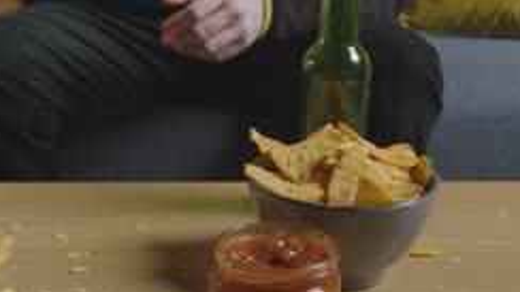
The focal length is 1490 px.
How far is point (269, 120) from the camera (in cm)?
170.9
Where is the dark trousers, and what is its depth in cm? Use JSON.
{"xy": [148, 75], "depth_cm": 172.8}
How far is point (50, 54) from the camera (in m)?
1.672
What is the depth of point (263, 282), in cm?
100.5
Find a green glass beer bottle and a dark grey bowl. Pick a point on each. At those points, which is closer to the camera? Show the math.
Green glass beer bottle: at (337, 56), depth ≈ 123.1 cm
Dark grey bowl: at (356, 229), depth ≈ 109.1 cm
Depths: 109.1 < 123.1
Closer: dark grey bowl
